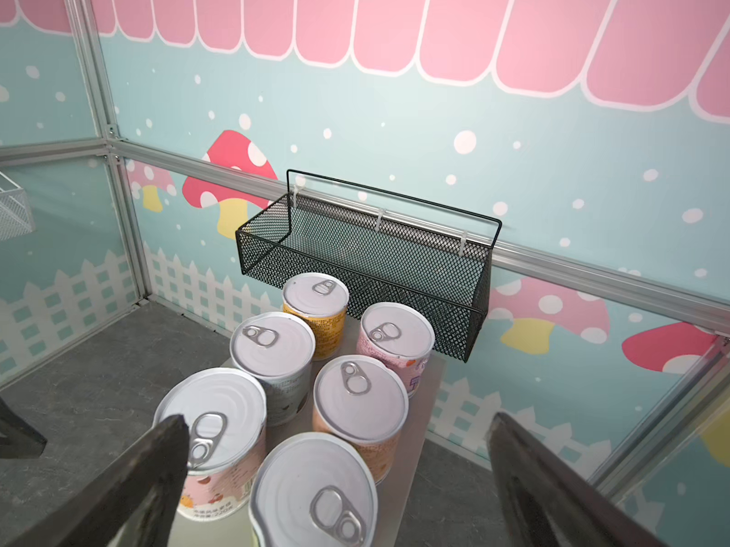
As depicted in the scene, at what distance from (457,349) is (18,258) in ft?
2.979

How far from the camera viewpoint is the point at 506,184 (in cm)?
47.2

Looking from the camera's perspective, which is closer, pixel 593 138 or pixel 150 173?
pixel 593 138

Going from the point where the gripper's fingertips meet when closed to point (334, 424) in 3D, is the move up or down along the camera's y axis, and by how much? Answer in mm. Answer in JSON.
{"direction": "down", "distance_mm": 55}

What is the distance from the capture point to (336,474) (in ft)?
0.645

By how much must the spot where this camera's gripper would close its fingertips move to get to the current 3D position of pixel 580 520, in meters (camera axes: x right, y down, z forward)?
(0.051, -0.002, -0.030)

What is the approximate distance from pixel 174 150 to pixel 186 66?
17.5 cm

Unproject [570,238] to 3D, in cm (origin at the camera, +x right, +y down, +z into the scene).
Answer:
(29.6, -4.9, 47.2)

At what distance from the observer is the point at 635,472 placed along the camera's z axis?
21.83 inches

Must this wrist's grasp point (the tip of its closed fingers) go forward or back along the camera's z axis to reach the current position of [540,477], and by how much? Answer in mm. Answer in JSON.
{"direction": "back", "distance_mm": 20}

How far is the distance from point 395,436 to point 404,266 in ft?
1.162

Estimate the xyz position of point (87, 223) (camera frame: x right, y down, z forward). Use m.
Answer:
(-0.706, -0.119, 0.713)

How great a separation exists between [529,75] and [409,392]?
1.328 feet

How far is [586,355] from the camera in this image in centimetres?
53.3

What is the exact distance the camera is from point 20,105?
53.4 cm

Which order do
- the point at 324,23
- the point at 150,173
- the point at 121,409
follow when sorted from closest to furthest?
the point at 324,23, the point at 121,409, the point at 150,173

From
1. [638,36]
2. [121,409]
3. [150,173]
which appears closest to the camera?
[638,36]

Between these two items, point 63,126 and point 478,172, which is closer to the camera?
point 478,172

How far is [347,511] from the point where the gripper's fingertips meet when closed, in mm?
119

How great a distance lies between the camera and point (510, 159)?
18.01 inches

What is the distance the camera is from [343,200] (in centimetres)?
54.0

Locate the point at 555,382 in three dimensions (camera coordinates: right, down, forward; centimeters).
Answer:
(32.7, 17.5, 57.2)

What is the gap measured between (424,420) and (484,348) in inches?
12.92

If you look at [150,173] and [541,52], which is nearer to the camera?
[541,52]

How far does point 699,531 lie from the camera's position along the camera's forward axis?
446mm

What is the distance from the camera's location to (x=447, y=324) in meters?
0.390

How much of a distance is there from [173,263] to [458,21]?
0.843 metres
